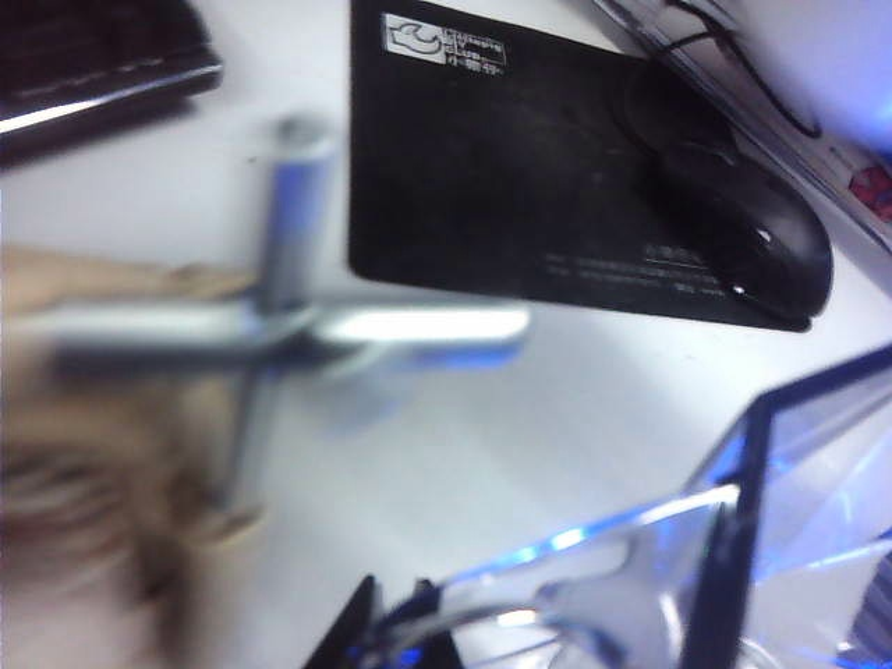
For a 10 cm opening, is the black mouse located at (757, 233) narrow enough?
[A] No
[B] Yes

B

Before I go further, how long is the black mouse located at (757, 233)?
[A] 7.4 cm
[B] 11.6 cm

B

